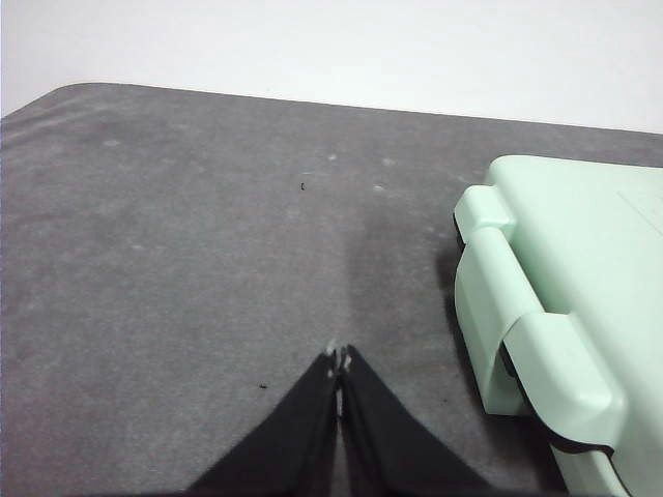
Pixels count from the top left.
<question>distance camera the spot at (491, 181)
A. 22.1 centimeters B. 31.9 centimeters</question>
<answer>B</answer>
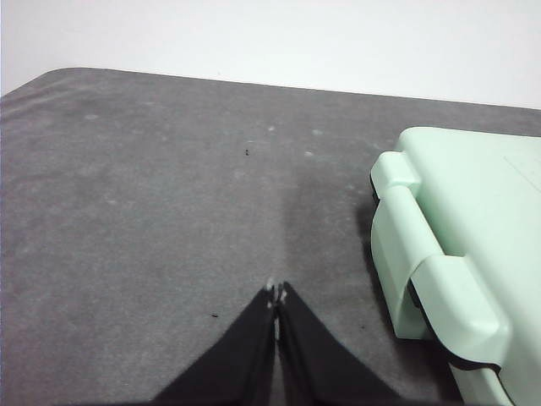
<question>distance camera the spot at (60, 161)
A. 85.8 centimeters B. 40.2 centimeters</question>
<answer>B</answer>
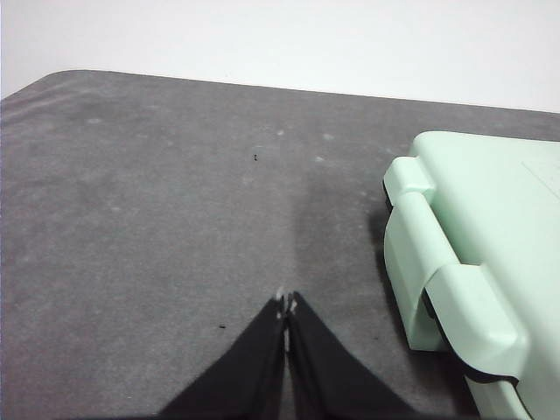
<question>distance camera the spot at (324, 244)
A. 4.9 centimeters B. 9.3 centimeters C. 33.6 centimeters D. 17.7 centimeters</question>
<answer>C</answer>
